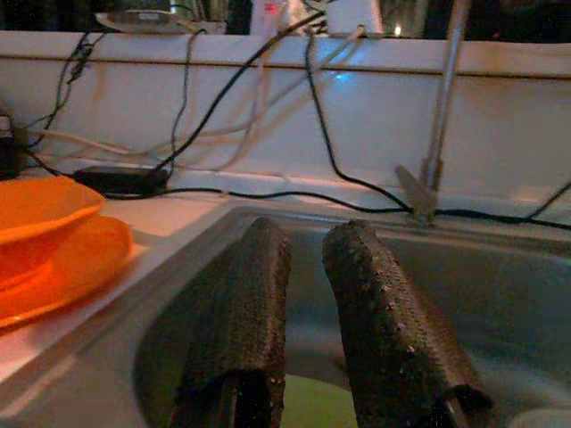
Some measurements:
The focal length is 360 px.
Operator: Which of the spot at [400, 293] or the thin tap pipe @ [438, 115] is the shorter distance from the camera?
[A] the thin tap pipe @ [438, 115]
[B] the spot at [400, 293]
Robot: B
Operator: Estimate the distance from the camera to the spot at [385, 79].
[A] 18.6 in
[B] 8.6 in
Robot: A
Operator: How much is the distance from the thin tap pipe @ [438, 115] to the spot at [400, 293]?
[A] 16.8 in
[B] 24.8 in
[C] 36.4 in
[D] 53.6 in
Robot: A
Operator: Give me the depth of the spot at [542, 245].
[A] 44.9 in
[B] 16.9 in
[C] 27.5 in
[D] 10.4 in
Robot: B
Operator: Guess how far the spot at [451, 42] is from the lens.
[A] 37.3 in
[B] 16.2 in
[C] 10.6 in
[D] 24.6 in
Robot: B
Operator: The spot at [84, 408] or the spot at [523, 368], which one's closer?
[A] the spot at [84, 408]
[B] the spot at [523, 368]
Robot: A
Operator: For this image, determine the depth of the spot at [273, 214].
[A] 19.1 in
[B] 50.8 in
[C] 31.2 in
Robot: A
